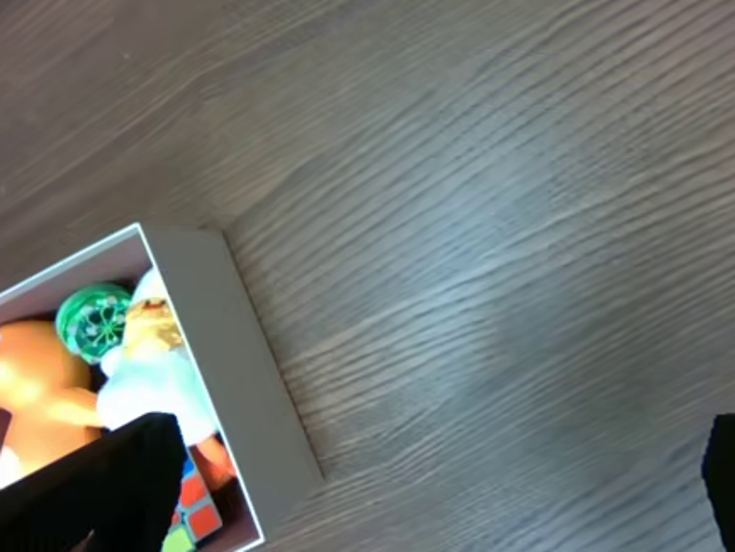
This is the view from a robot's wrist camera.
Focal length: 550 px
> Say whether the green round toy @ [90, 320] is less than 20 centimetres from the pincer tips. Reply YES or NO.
NO
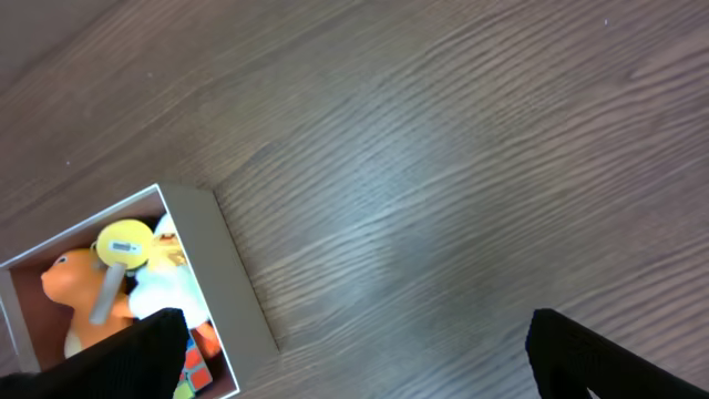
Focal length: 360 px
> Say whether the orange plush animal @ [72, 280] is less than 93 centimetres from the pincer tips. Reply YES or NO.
YES
